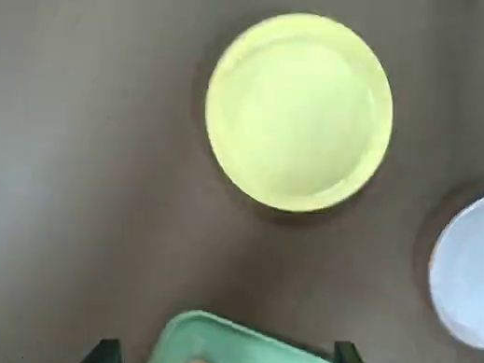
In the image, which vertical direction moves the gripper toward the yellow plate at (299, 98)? Up
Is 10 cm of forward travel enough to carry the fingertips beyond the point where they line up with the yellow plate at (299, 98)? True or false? False
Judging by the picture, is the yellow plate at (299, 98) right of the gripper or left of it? Right
